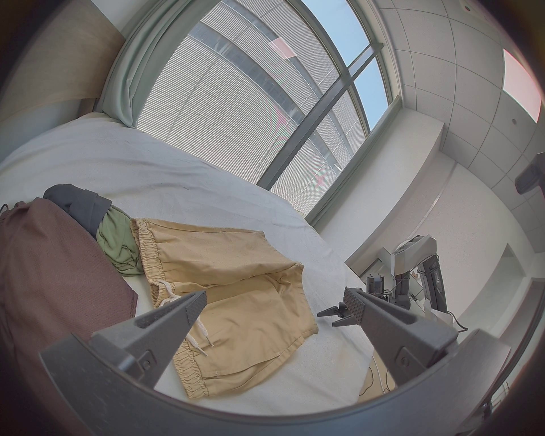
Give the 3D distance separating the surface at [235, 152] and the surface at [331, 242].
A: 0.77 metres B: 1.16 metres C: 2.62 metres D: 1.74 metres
D: 1.74 metres

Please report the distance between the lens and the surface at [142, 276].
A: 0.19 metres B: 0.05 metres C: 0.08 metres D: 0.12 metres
A: 0.19 metres

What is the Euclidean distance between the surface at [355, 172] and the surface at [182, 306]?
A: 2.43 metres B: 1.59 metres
A: 2.43 metres

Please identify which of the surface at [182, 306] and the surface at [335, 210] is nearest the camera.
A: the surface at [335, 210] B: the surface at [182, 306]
B: the surface at [182, 306]

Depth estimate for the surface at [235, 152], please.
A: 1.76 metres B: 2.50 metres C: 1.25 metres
C: 1.25 metres

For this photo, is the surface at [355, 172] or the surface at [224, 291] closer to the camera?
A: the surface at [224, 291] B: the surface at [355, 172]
A: the surface at [224, 291]

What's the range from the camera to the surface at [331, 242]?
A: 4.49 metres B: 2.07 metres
B: 2.07 metres

